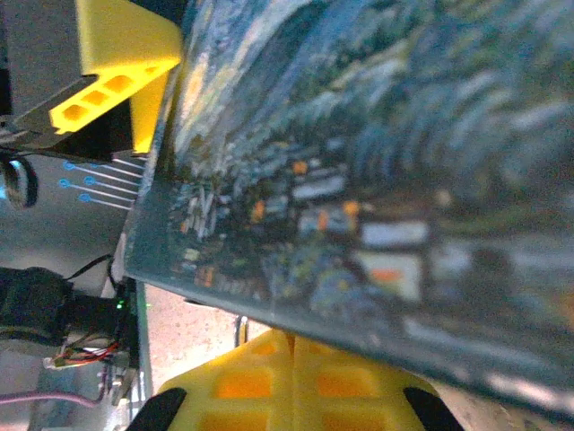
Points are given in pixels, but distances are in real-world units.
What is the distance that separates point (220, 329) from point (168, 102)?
14.7 centimetres

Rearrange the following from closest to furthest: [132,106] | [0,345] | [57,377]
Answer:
[132,106] < [0,345] < [57,377]

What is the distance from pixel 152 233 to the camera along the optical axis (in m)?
0.117

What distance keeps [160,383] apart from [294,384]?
0.285 metres

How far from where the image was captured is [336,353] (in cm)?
7.7

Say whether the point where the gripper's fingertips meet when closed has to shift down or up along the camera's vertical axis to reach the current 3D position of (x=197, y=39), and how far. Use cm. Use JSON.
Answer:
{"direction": "up", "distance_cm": 9.6}

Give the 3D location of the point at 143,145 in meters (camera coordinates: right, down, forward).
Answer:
(-0.081, -0.041, 0.195)

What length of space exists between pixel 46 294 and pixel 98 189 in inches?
13.12

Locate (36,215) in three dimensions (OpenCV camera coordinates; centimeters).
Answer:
(-47.3, -0.8, 65.1)

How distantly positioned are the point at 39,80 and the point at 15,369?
2.082 ft

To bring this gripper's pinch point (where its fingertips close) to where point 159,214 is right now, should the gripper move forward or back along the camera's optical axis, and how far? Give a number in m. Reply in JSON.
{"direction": "forward", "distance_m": 0.021}

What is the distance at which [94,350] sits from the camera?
1.406ft

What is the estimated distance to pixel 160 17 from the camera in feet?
0.455

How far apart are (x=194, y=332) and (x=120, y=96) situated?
180 millimetres

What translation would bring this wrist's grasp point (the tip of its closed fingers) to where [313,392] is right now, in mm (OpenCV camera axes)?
(3, -3, -30)

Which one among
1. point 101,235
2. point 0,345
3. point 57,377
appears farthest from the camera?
point 101,235

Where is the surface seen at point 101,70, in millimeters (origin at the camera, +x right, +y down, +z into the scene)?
(-68, -54, 126)

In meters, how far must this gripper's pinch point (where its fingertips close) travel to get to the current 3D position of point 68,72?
0.124

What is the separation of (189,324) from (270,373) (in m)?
0.224

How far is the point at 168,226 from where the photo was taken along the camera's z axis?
4.06 inches

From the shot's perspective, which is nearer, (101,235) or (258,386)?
(258,386)

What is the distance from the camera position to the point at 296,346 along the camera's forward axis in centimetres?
8.1

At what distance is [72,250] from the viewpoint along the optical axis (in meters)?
0.704

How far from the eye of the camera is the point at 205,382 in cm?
6.6

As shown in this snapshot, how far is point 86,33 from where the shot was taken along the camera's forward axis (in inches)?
4.88

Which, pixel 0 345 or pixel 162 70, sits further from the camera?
pixel 0 345
